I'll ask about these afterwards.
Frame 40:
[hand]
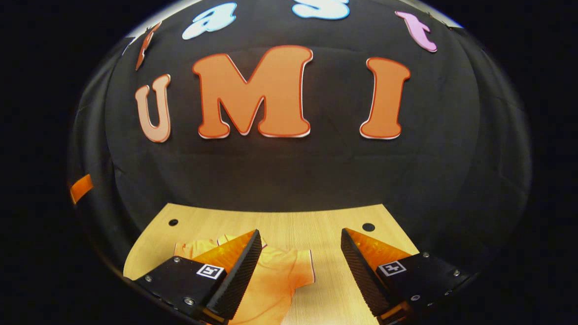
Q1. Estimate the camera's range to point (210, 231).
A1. Roughly 51.8 cm.

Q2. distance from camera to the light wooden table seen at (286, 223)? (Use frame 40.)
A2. Roughly 58.6 cm.

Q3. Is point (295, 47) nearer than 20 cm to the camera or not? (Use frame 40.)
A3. No.

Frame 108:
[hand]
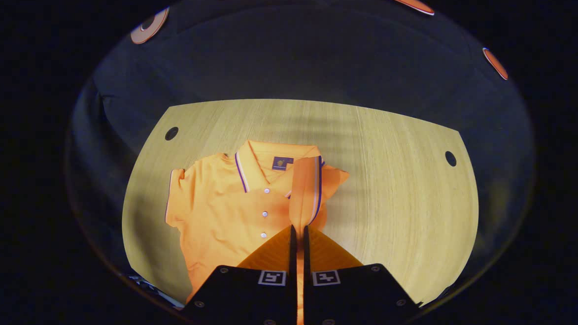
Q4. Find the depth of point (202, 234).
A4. Roughly 24.1 cm.

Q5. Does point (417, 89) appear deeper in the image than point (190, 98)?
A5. No.

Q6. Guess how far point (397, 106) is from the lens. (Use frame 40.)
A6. Roughly 37.7 cm.

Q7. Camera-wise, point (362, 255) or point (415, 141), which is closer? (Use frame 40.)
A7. Point (362, 255).

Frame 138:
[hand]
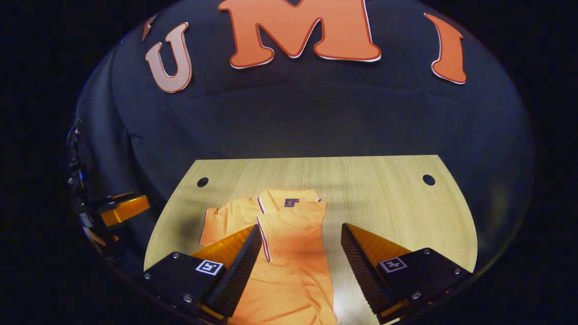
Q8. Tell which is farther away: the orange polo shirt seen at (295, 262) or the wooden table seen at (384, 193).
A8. The wooden table.

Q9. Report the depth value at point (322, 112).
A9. Roughly 41.3 cm.

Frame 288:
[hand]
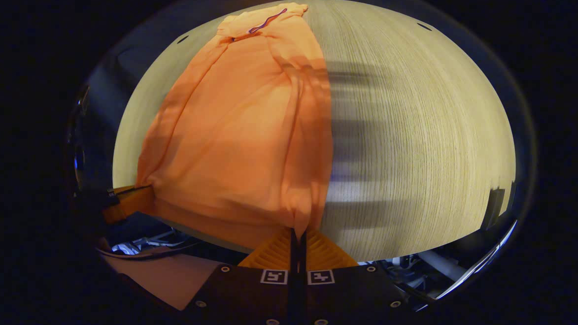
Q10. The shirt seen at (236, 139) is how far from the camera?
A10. Roughly 15.3 cm.

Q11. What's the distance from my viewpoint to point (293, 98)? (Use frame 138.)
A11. Roughly 39.1 cm.

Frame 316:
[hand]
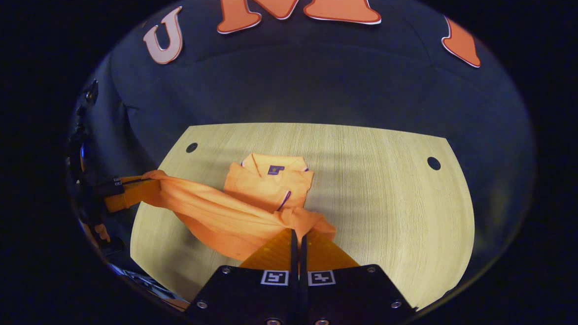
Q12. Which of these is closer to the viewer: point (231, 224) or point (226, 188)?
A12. Point (231, 224).

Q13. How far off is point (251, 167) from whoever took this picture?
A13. Roughly 41.2 cm.

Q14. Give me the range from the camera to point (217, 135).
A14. Roughly 55.6 cm.

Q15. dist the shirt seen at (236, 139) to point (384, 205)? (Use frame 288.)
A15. Roughly 16.1 cm.

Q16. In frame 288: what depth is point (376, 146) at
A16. Roughly 13.1 cm.

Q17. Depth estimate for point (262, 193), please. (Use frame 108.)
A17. Roughly 27.6 cm.

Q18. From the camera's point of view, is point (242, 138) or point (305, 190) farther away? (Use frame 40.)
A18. Point (305, 190).

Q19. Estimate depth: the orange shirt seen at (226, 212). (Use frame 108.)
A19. Roughly 26.0 cm.

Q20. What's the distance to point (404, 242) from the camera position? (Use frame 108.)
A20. Roughly 20.8 cm.

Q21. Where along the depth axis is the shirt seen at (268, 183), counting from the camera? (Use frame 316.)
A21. Roughly 37.5 cm.

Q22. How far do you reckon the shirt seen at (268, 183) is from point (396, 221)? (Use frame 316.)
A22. Roughly 31.5 cm.

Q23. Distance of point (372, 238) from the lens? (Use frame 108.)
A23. Roughly 22.5 cm.

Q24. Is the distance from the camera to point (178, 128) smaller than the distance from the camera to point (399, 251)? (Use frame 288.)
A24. No.

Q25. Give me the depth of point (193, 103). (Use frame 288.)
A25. Roughly 17.5 cm.

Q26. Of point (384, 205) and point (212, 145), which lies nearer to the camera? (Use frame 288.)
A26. Point (384, 205).

